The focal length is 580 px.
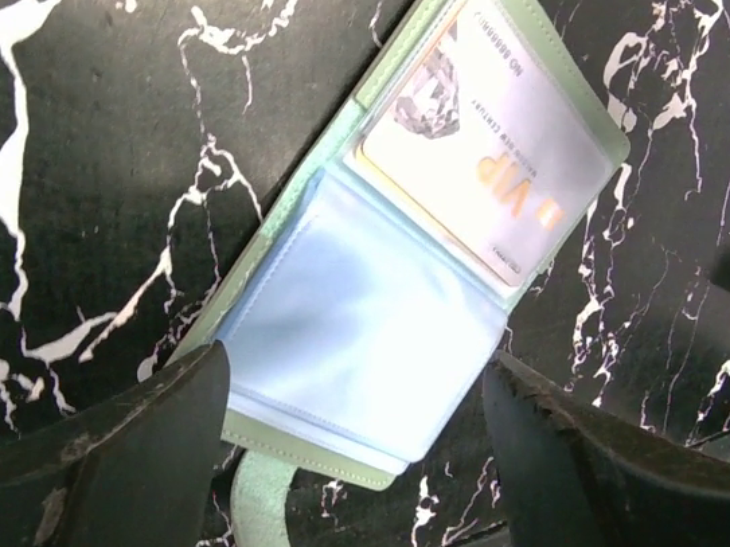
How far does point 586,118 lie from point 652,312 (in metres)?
0.115

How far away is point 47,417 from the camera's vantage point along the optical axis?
0.490ft

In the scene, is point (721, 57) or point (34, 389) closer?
point (34, 389)

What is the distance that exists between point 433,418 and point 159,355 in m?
0.097

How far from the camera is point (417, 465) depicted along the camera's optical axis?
0.229m

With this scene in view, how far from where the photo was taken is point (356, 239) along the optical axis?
16.7 cm

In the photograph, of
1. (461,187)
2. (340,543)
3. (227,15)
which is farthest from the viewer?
(340,543)

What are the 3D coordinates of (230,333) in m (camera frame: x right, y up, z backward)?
(-0.037, -0.017, -0.159)

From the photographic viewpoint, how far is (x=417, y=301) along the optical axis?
0.184m

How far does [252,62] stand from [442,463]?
0.169m

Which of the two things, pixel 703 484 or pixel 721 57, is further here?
pixel 721 57

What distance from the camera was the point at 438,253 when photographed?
185 mm

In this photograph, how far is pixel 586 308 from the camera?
246 millimetres

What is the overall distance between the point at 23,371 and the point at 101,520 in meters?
0.082

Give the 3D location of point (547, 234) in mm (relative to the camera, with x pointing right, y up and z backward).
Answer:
(65, 14, -208)

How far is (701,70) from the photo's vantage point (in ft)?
0.746

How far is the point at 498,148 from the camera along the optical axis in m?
0.185
